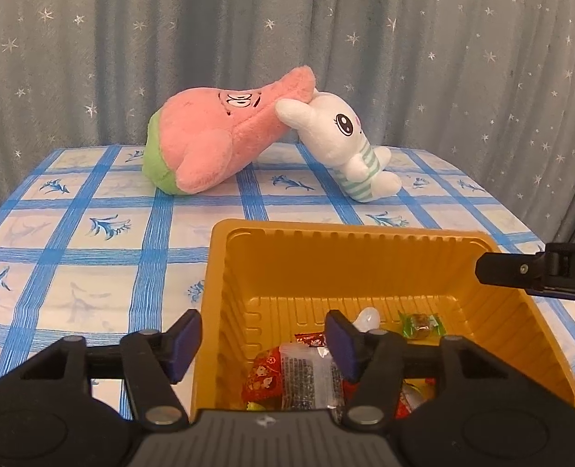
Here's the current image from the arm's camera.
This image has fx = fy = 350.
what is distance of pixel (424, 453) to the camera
I'd estimate 0.047 metres.
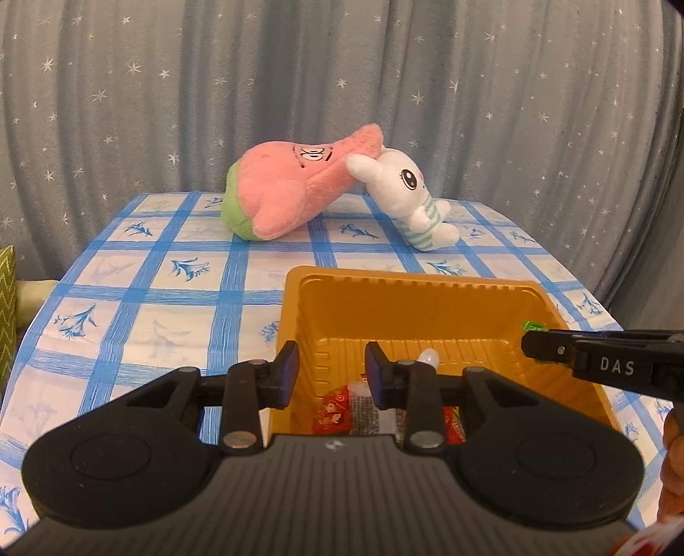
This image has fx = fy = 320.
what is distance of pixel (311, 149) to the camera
I'd estimate 0.431 metres.
